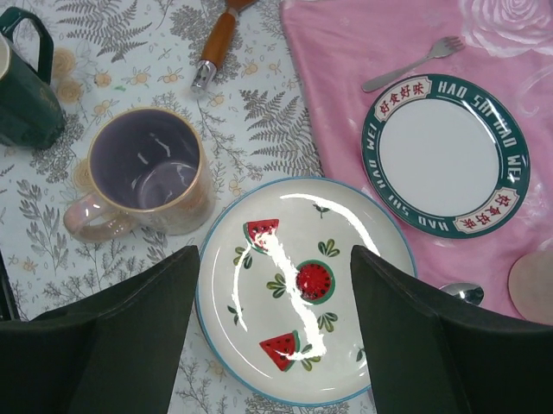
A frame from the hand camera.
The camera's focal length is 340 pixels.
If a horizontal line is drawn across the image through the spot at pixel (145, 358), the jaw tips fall above it.
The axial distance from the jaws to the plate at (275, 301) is 5.7 centimeters.
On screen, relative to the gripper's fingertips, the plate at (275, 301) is lower.
